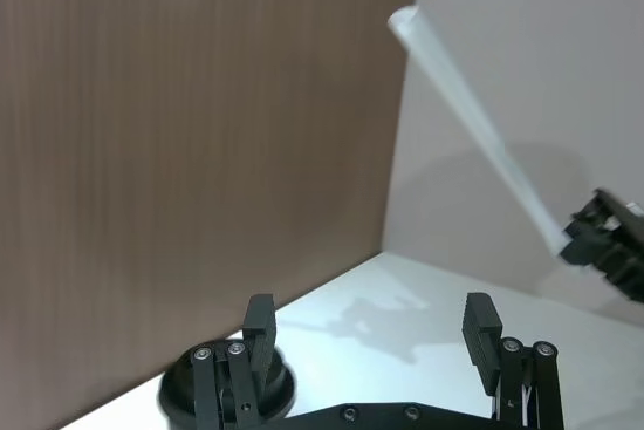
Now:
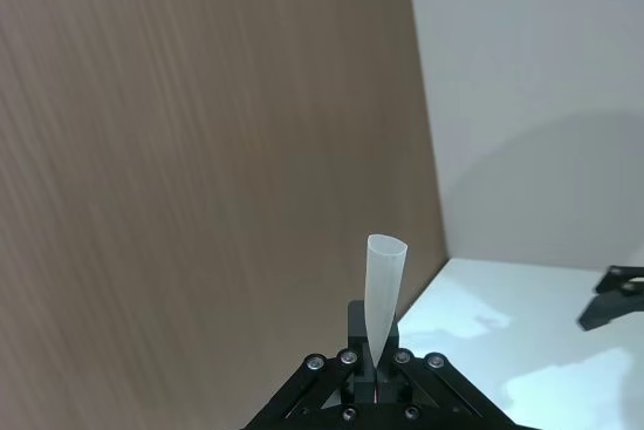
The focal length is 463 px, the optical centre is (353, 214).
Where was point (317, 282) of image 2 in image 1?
[267, 208]
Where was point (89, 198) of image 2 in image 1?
[102, 13]
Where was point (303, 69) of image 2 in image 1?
[312, 10]
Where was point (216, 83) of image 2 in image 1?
out of view
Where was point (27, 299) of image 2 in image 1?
[16, 71]
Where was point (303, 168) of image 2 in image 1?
[286, 96]
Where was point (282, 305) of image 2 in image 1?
[231, 211]
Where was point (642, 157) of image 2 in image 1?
[570, 192]
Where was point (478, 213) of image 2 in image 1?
[419, 214]
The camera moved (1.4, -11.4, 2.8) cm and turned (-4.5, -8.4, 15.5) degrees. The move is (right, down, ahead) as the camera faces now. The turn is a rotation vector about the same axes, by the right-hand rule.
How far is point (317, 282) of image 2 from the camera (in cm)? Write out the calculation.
Same point in image 1: (267, 208)
Lens distortion: small
Without the rotation = (267, 208) rotated by (4.5, 8.4, -15.5) degrees = (332, 186)
Disparity in y = 186 - 282 = -96 px
Pixels from centre = 186 - 214 = -28 px
Depth = (focal length * move down - pixels from centre * move ahead) / disparity = (463 * (-11.4) - (-28) * 2.8) / (-96) = (-5278.2 - (-78.4)) / (-96) = -5199.8 / (-96) = 54.2 cm
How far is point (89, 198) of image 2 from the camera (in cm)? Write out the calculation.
Same point in image 1: (102, 13)
Lens distortion: small
Without the rotation = (102, 13) rotated by (4.5, 8.4, -15.5) degrees = (131, 49)
Disparity in y = 49 - 198 = -149 px
Pixels from centre = 49 - 214 = -165 px
Depth = (focal length * move down - pixels from centre * move ahead) / disparity = (463 * (-11.4) - (-165) * 2.8) / (-149) = (-5278.2 - (-462)) / (-149) = -4816.2 / (-149) = 32.3 cm
